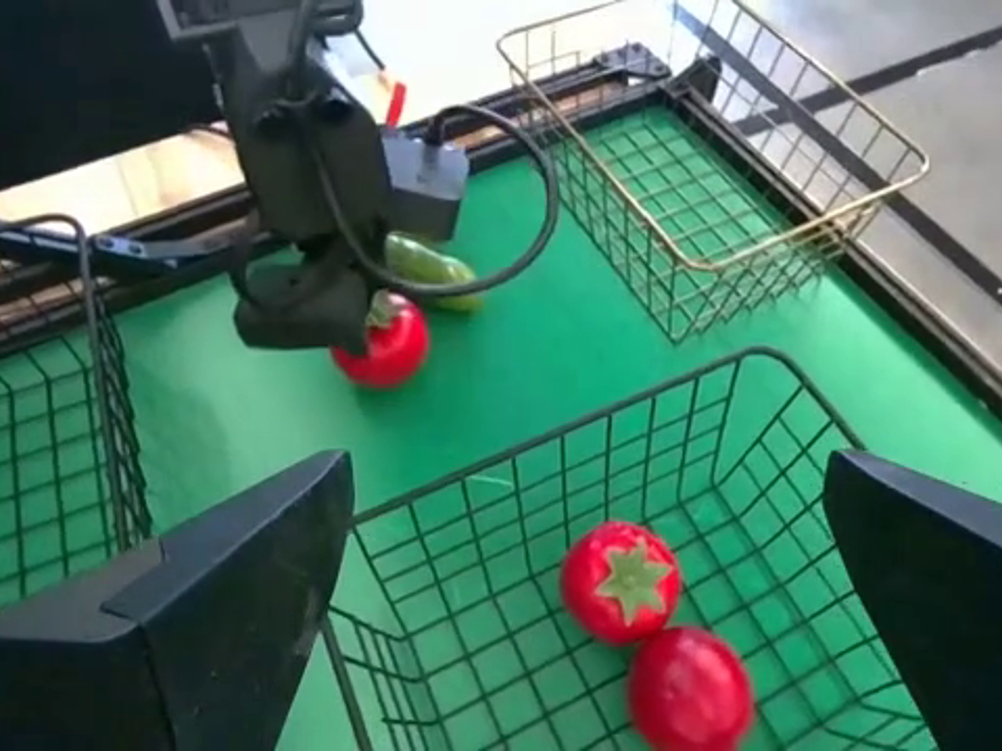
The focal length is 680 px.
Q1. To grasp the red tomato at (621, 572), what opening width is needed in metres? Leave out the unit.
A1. 0.064

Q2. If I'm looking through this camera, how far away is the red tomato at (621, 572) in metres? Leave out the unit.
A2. 0.378

